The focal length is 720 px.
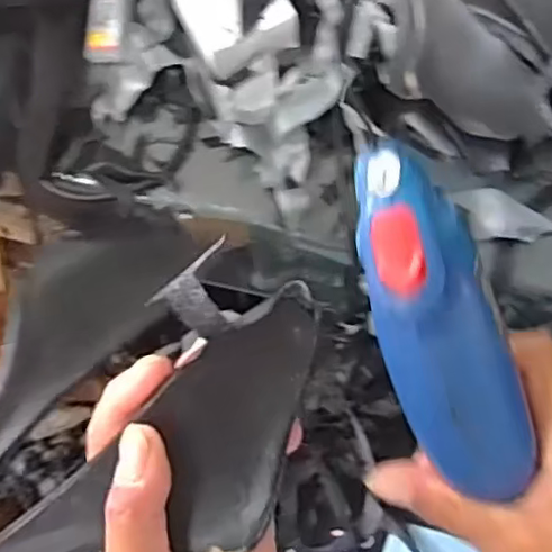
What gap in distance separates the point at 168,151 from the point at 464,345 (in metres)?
0.314

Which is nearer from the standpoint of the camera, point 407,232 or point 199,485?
point 407,232

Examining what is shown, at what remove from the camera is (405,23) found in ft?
1.523

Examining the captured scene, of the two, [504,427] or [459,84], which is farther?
[459,84]

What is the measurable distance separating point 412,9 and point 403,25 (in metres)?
0.014

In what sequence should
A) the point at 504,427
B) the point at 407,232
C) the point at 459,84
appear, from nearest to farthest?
the point at 407,232
the point at 504,427
the point at 459,84

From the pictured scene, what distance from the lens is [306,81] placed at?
46.4 cm

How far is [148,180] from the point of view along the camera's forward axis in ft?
1.552

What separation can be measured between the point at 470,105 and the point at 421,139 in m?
0.045

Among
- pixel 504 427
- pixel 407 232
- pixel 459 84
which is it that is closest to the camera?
pixel 407 232

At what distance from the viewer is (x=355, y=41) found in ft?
1.627

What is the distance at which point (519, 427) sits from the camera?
24.3cm

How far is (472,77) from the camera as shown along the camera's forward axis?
44.6 cm

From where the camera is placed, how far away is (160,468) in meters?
0.251

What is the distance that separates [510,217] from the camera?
1.496 ft

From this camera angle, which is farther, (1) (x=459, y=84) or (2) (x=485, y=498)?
(1) (x=459, y=84)

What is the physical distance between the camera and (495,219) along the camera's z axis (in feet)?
1.493

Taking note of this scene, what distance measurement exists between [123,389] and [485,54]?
1.050 ft

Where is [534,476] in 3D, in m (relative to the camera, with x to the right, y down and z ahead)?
(0.091, 0.070, 0.251)

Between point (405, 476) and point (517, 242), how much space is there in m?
0.229

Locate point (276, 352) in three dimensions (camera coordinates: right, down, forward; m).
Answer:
(0.000, 0.027, 0.256)

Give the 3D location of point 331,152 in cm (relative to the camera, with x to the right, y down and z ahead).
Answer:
(3.7, -8.2, 46.8)

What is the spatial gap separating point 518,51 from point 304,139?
147 mm
